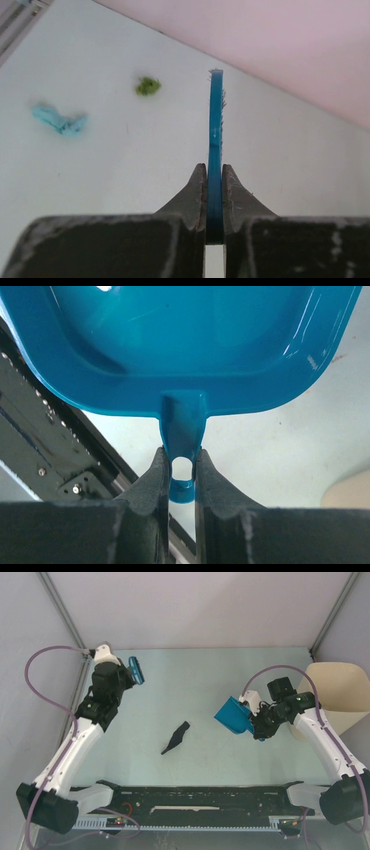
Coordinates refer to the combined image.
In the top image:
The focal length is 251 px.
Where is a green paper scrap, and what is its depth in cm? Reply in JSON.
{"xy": [147, 85], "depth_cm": 46.9}
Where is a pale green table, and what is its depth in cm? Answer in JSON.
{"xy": [322, 192], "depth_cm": 54.7}
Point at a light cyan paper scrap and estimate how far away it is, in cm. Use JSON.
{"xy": [58, 120], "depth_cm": 38.6}
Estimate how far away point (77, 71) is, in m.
0.430
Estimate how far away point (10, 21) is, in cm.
44.0
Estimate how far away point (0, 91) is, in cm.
37.3
